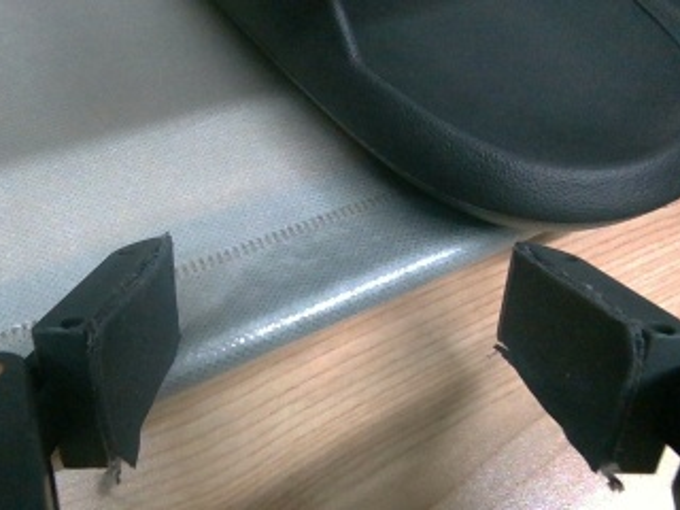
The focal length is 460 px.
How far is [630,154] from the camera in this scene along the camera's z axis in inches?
4.24

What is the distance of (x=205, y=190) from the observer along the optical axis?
0.421ft

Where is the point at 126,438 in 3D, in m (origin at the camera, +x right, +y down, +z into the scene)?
(-0.033, 0.028, 0.067)

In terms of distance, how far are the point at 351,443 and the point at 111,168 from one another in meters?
0.099

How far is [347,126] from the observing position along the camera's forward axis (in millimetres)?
122

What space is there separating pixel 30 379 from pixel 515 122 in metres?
0.107

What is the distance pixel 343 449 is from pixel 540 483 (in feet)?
0.140

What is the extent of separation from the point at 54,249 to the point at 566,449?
0.131 m

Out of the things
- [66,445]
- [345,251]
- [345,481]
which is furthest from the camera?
[345,251]

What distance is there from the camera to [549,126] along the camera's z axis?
0.110m

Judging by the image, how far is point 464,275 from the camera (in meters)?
0.128

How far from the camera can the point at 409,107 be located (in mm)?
110

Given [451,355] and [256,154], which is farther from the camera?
[256,154]

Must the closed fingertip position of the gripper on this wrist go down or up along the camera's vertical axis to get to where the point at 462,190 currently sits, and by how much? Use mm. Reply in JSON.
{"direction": "up", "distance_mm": 23}

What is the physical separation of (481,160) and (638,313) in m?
0.048

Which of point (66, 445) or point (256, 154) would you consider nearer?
point (66, 445)

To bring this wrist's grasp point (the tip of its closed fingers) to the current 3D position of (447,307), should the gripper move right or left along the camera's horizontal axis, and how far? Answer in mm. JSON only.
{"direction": "right", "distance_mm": 28}

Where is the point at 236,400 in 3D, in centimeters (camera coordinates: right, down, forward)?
(-2.3, 3.3, 10.2)

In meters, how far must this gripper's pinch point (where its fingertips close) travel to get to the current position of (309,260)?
0.011

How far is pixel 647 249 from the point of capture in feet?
0.461

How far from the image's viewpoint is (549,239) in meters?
0.131

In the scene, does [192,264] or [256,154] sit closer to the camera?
[192,264]

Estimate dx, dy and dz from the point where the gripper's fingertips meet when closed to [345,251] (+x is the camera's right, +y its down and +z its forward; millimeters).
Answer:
(2, -8, 9)

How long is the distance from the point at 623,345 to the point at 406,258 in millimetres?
61

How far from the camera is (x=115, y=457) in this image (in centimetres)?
6.5

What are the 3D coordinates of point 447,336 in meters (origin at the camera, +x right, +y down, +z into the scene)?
(0.026, 0.020, 0.117)

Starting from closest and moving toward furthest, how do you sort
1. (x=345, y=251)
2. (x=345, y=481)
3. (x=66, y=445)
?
1. (x=66, y=445)
2. (x=345, y=481)
3. (x=345, y=251)
